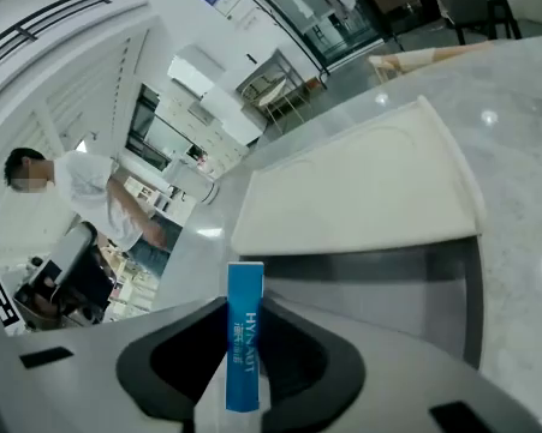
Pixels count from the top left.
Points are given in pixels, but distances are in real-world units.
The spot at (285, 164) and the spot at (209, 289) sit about 28.0 cm from each other.
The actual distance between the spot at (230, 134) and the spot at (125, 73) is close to 241.1 cm.
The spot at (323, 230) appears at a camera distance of 16.4 cm.
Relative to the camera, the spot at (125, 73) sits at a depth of 214.7 cm.
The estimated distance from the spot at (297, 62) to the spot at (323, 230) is 268.7 cm.
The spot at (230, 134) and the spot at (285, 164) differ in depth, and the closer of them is the spot at (285, 164).
